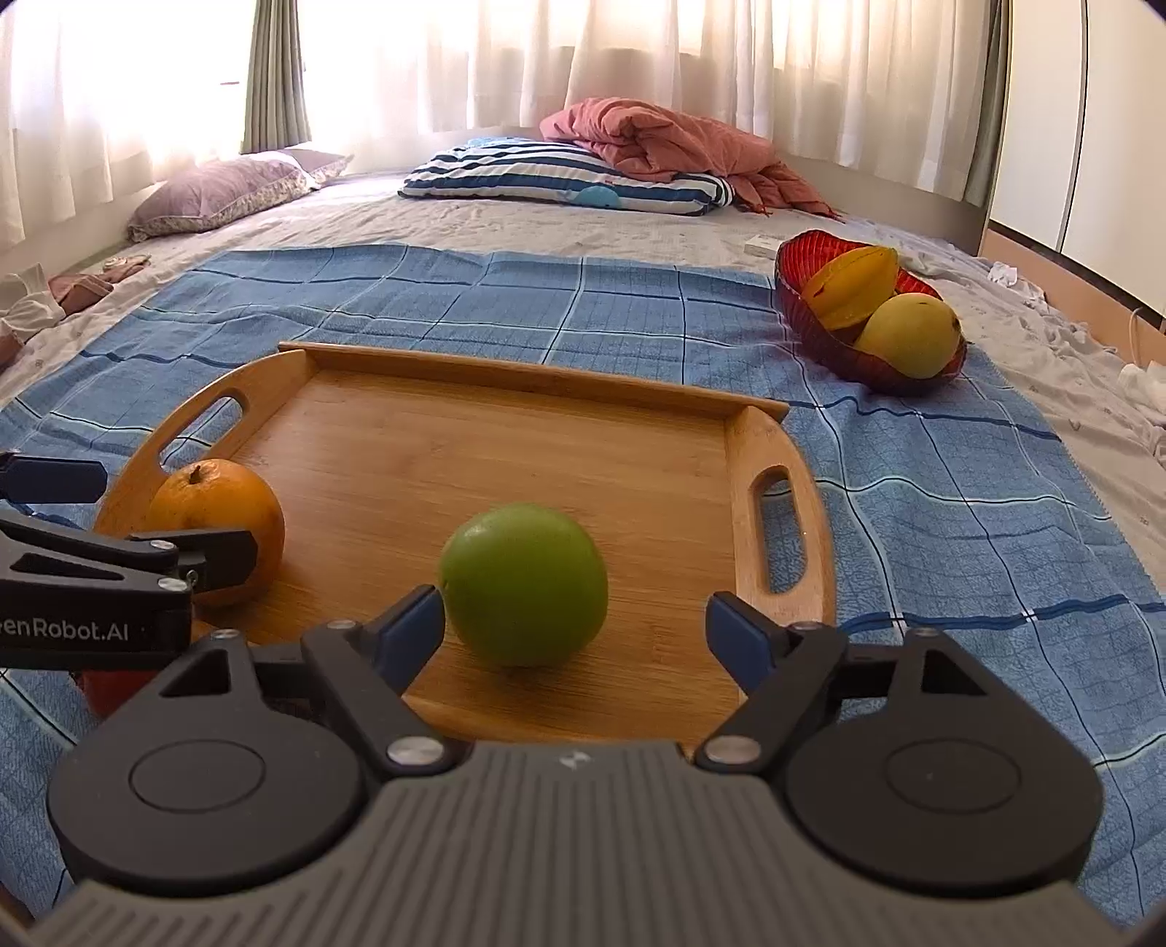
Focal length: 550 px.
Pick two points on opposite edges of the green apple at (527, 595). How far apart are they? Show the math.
True span ≈ 5.9 cm
Edge pixels: (503, 506), (548, 667)
Apparent span = sqrt((548 - 503)^2 + (667 - 506)^2) = 167 px
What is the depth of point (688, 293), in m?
0.555
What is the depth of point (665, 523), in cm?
26.7
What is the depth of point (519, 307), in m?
0.492
